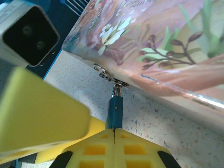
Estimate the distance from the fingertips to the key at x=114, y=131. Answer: Approximately 9 mm
